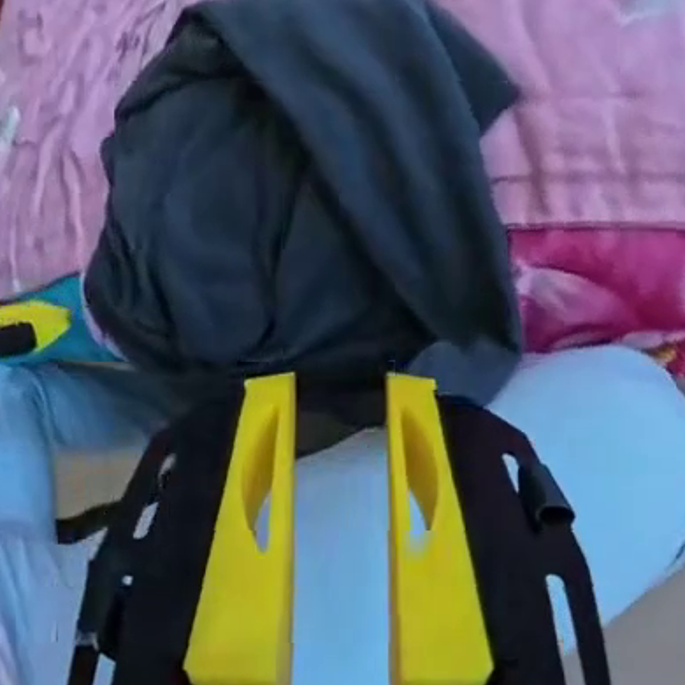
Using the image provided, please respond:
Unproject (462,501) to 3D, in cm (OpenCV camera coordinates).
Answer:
(2.1, 2.8, 8.2)

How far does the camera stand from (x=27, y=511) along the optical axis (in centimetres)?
45.8

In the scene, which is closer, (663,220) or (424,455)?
(424,455)

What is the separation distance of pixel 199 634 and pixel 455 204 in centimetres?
21.6

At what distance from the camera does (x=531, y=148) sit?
243 millimetres

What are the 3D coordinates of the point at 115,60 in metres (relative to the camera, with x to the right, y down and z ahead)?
(-0.232, -0.294, 0.433)

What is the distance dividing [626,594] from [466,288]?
18.8cm

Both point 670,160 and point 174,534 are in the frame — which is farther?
point 670,160

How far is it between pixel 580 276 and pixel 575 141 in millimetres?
72

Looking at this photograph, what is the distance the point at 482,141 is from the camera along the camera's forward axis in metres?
0.255

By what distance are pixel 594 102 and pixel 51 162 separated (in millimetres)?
497

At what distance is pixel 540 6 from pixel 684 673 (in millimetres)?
898

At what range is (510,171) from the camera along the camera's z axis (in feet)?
0.822

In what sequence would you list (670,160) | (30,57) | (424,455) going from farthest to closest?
(30,57) → (670,160) → (424,455)

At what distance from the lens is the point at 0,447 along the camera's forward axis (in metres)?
0.513

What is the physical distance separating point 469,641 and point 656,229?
239 millimetres

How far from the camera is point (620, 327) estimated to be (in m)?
0.256

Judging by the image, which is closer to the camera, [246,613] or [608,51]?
[246,613]

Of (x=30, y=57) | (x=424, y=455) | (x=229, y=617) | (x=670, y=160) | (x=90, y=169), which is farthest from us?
(x=30, y=57)

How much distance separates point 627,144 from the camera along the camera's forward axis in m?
0.220

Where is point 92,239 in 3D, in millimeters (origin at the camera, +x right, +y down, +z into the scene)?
(-221, -94, 401)

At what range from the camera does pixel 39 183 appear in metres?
0.460

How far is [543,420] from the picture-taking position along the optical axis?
23.9 cm
